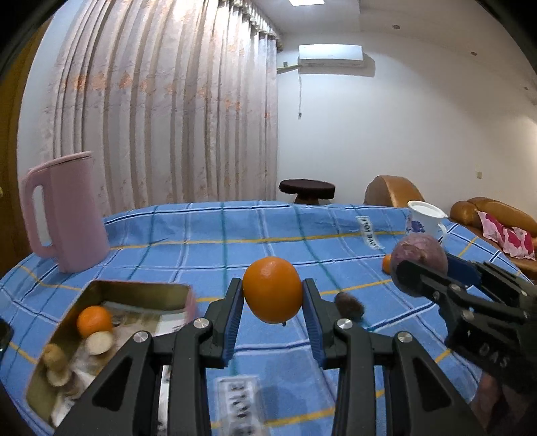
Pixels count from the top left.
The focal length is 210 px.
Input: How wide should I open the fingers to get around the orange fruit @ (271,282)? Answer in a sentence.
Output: A grasp on the orange fruit @ (271,282) requires a jaw opening of about 3.3cm.
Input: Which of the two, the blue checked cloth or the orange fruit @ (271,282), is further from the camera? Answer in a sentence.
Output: Ranking the blue checked cloth and the orange fruit @ (271,282) by depth, the farther comes out as the blue checked cloth.
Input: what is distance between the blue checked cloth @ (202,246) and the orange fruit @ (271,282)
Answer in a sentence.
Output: As the crow flies, the blue checked cloth @ (202,246) to the orange fruit @ (271,282) is 29.4cm.
